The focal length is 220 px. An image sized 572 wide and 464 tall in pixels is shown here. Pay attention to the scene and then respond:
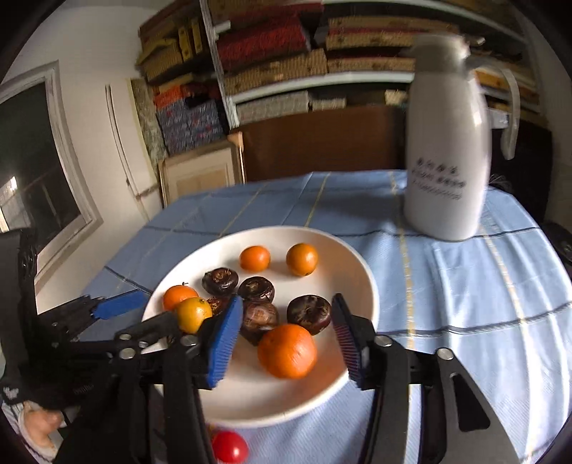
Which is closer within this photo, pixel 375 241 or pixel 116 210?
pixel 375 241

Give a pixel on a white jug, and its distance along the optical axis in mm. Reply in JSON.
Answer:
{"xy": [447, 157], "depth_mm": 207}

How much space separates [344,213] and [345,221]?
29 millimetres

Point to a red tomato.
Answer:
[229, 446]

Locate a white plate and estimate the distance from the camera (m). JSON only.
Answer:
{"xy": [358, 264], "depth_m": 0.224}

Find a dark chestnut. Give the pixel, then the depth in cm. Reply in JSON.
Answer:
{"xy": [259, 319], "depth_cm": 19.5}

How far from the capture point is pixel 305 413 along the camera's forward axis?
139mm

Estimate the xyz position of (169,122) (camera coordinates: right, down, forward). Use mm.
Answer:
(-804, -826, 1187)

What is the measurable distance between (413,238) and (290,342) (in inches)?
9.55

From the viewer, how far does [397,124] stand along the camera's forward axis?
828 millimetres

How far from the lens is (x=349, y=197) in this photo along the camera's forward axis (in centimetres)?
41.8

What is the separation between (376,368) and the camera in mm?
62

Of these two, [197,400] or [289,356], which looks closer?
[197,400]

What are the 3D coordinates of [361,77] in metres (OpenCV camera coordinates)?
(0.342, -0.764, 0.761)

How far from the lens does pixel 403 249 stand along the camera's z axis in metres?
0.272

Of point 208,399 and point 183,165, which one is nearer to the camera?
point 208,399

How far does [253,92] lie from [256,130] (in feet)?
0.705

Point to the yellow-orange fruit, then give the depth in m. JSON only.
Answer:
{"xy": [193, 314], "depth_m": 0.177}

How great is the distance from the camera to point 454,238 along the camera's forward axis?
256 mm

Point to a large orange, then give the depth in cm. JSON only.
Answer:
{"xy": [287, 351], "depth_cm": 14.6}

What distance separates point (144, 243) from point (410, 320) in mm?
532

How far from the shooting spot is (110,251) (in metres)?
1.005

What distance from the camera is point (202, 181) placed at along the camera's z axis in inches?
47.16
